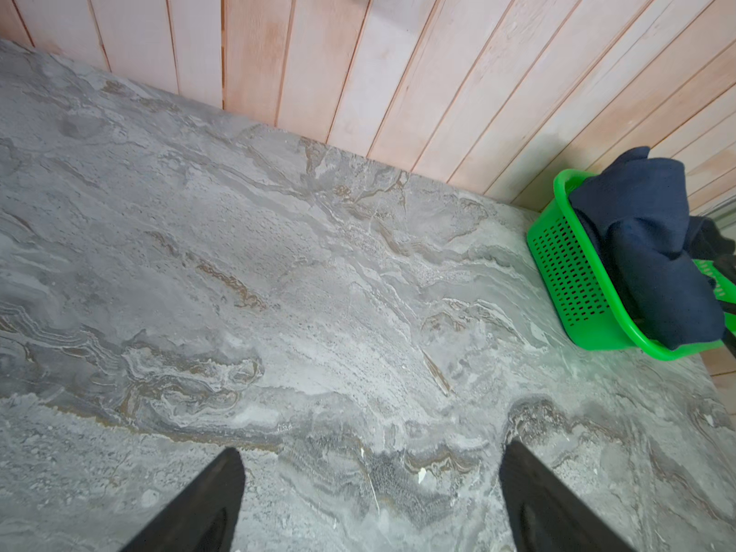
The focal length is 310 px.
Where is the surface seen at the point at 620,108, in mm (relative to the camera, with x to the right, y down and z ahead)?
(355, -219, 438)

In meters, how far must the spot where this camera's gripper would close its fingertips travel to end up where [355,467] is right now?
0.202

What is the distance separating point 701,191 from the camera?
22.93 inches

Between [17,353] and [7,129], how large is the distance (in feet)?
0.652

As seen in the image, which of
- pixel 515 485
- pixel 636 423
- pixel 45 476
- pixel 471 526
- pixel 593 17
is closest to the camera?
pixel 515 485

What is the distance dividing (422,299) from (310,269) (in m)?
0.137

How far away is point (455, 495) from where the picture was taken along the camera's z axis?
289 mm

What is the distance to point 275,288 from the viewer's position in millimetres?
310

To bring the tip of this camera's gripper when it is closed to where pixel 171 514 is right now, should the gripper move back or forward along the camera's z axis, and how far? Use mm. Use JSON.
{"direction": "back", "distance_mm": 25}

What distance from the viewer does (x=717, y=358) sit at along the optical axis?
0.600 m

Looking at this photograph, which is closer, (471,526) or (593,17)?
(471,526)

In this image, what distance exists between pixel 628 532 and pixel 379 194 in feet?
1.571

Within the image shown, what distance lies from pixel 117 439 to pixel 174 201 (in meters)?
0.200

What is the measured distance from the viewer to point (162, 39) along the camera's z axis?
1.119 ft

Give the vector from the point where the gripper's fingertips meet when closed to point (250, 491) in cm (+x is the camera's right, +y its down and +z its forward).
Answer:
(-8.9, 10.0, 14.0)

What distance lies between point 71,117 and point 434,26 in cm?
38.2

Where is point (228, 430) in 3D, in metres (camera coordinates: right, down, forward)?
(-0.111, 0.115, 0.244)

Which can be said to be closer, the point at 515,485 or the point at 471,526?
the point at 515,485

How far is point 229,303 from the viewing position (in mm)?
288

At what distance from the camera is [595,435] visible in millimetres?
386

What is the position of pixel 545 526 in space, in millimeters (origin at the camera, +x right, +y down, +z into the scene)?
(41, 54, 69)

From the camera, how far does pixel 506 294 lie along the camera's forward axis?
0.433m

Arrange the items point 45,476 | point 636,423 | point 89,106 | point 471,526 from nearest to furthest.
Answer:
point 45,476 < point 471,526 < point 89,106 < point 636,423

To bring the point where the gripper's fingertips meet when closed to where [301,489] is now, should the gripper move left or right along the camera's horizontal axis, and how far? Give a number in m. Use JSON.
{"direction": "left", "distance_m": 0.054}

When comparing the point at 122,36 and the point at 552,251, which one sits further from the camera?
the point at 552,251

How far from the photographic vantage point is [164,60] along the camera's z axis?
1.171 ft

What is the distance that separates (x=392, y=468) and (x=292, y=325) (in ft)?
0.507
